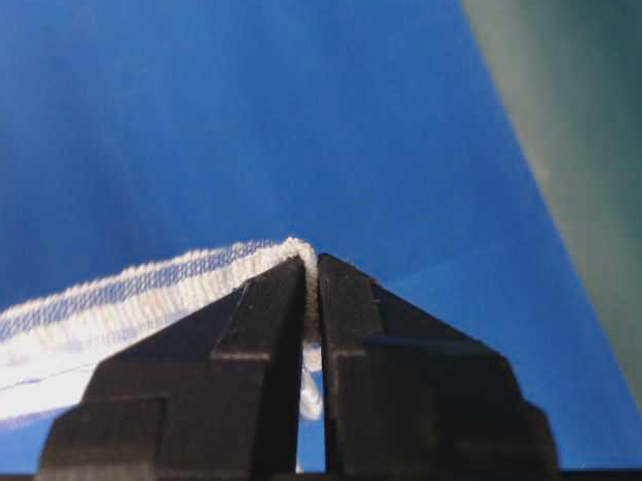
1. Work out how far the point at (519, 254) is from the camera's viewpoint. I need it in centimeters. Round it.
Measured from the camera, the point at (519, 254) is 36 centimeters away.
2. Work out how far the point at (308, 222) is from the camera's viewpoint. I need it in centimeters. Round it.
Measured from the camera, the point at (308, 222) is 35 centimeters away.
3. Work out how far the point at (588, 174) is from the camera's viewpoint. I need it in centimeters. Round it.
Measured from the camera, the point at (588, 174) is 38 centimeters away.
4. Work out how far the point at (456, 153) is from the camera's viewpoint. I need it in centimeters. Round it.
Measured from the camera, the point at (456, 153) is 37 centimeters away.
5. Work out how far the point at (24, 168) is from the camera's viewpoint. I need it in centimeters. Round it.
Measured from the camera, the point at (24, 168) is 33 centimeters away.
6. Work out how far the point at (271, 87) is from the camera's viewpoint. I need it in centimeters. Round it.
Measured from the camera, the point at (271, 87) is 36 centimeters away.
